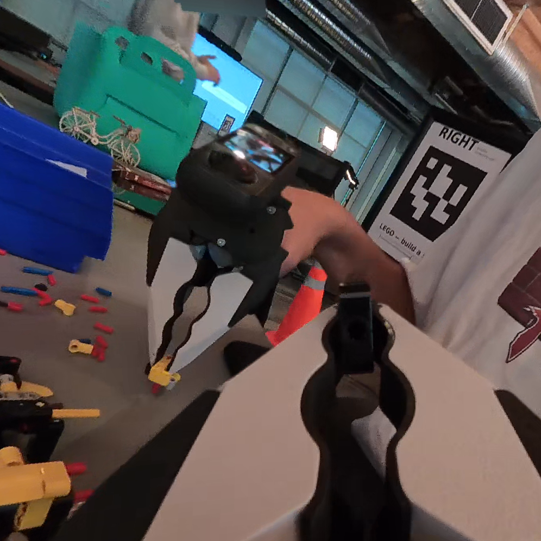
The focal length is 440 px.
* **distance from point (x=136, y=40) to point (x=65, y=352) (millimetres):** 1145
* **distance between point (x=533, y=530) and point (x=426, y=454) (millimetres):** 21
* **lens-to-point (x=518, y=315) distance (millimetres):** 282
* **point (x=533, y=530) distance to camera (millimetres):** 54
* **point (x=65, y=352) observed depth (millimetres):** 376
